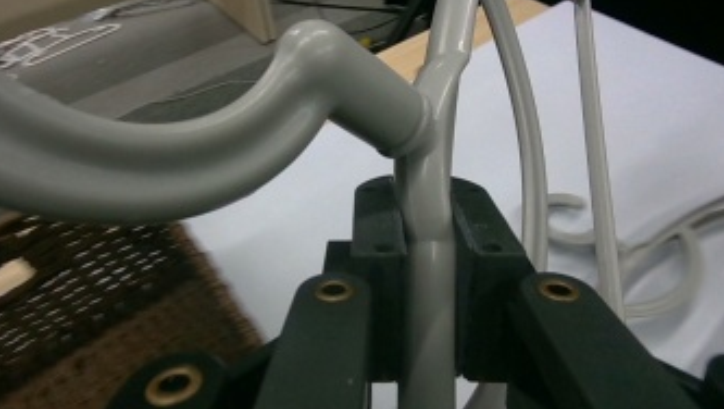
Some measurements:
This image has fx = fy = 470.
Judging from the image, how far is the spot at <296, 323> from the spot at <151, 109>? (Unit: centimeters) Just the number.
176.2
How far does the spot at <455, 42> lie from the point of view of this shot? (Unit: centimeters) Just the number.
9.8
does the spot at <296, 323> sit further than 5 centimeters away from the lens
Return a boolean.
true
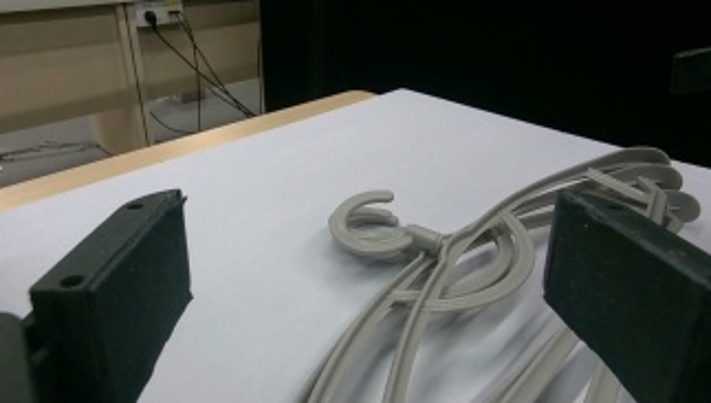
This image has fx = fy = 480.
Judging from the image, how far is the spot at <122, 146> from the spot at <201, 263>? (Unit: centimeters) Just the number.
181.0
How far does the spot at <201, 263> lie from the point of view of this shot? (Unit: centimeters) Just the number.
34.1
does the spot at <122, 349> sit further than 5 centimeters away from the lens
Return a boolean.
true
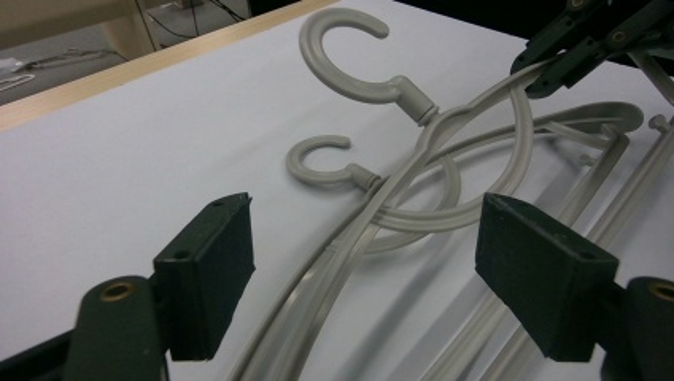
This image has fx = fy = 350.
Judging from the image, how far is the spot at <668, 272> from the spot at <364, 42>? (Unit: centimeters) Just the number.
36.1
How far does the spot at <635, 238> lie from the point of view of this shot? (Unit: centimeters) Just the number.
22.2
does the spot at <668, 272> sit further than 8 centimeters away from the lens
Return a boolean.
true
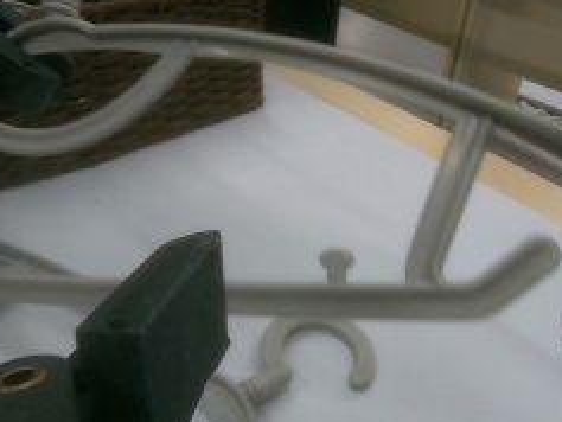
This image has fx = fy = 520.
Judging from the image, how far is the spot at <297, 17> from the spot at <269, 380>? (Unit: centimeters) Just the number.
135.1
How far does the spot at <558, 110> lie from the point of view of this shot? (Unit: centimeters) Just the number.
219.4
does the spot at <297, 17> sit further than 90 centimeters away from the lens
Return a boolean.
true
